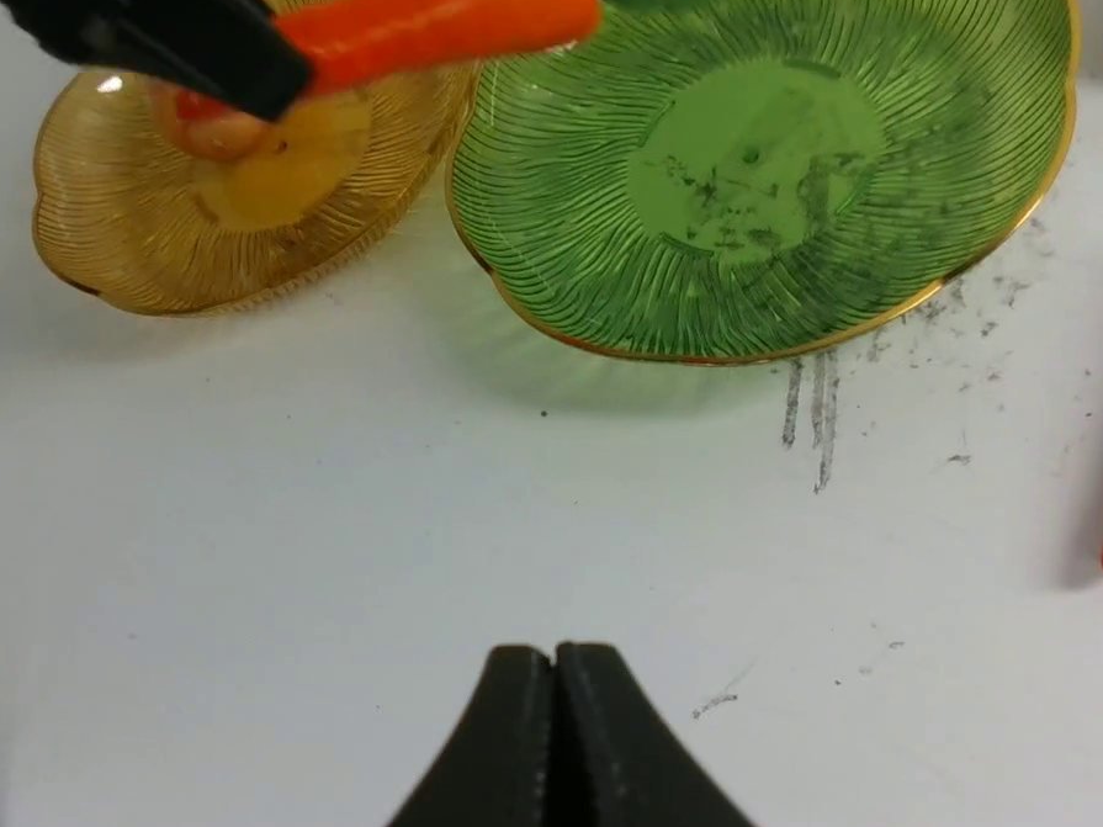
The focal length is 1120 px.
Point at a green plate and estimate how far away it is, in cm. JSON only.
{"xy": [741, 169], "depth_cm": 49.2}
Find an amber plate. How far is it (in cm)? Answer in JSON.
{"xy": [181, 234], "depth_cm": 59.0}
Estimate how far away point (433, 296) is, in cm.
53.2
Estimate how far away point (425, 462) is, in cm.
49.2
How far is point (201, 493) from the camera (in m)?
0.54
